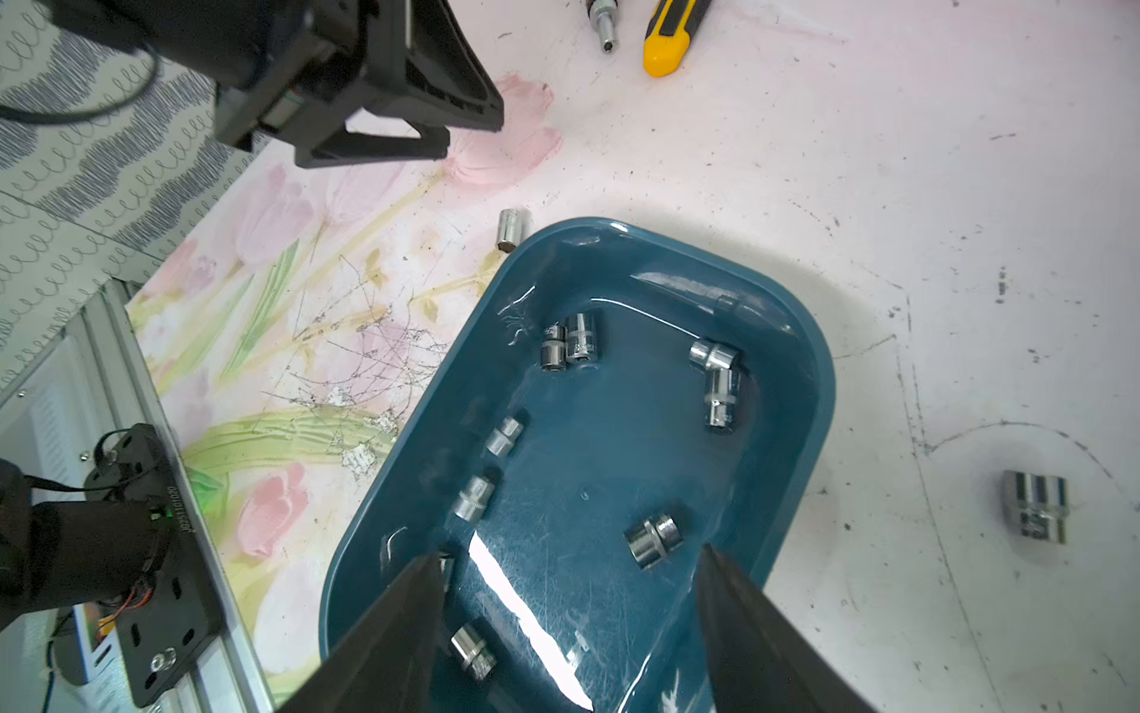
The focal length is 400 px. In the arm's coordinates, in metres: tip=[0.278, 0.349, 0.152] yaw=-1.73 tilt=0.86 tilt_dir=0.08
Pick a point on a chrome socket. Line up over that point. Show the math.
Chrome socket: pixel (655, 538)
Where the gripper would land: (628, 543)
Offset right in the picture ≈ 0.015 m
Offset up in the picture ≈ 0.003 m
Picture right, in the arm's axes = (cos(yaw), sin(yaw)) = (cos(-1.73), sin(-1.73)) = (-0.159, -0.987)
Picture up, in the arm's axes = (-sin(yaw), cos(yaw)) = (0.987, -0.159)
Move = offset right × picture right + offset up × picture up = 0.015 × (-0.159, -0.987) + 0.003 × (0.987, -0.159) = (0.001, -0.015) m
New position = tip + move = (0.278, 0.349) + (0.001, -0.015) = (0.279, 0.334) m
Distance to move = √(0.001² + (-0.015)²) = 0.015 m
Lined up to begin with (within 0.02 m)? 0.015 < 0.02, so yes
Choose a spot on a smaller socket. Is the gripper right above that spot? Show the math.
Smaller socket: pixel (469, 644)
Where the gripper would land: (628, 543)
Offset right in the picture ≈ -0.086 m
Offset up in the picture ≈ -0.048 m
Picture right, in the arm's axes = (cos(yaw), sin(yaw)) = (cos(-1.73), sin(-1.73)) = (-0.159, -0.987)
Picture up, in the arm's axes = (-sin(yaw), cos(yaw)) = (0.987, -0.159)
Move = offset right × picture right + offset up × picture up = -0.086 × (-0.159, -0.987) + (-0.048) × (0.987, -0.159) = (-0.034, 0.093) m
New position = tip + move = (0.278, 0.349) + (-0.034, 0.093) = (0.244, 0.442) m
Distance to move = √((-0.034)² + 0.093²) = 0.099 m
Lined up (within 0.02 m)? 0.099 ≥ 0.02, so no
